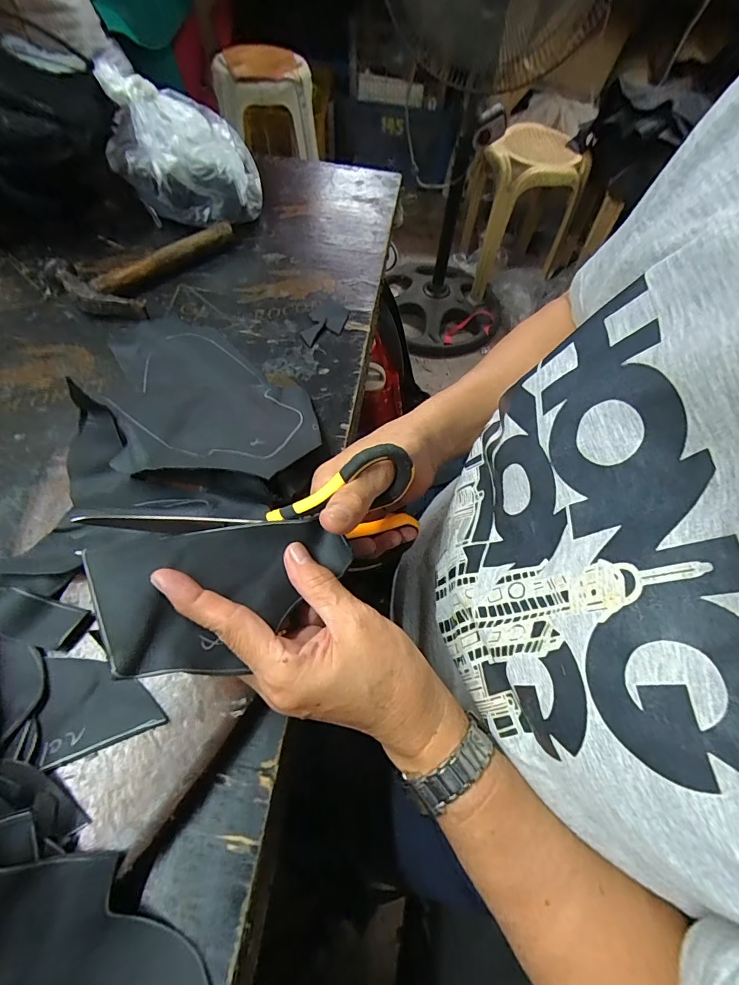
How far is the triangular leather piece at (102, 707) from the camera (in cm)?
24.8
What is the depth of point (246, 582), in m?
0.222
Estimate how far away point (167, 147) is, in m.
0.445
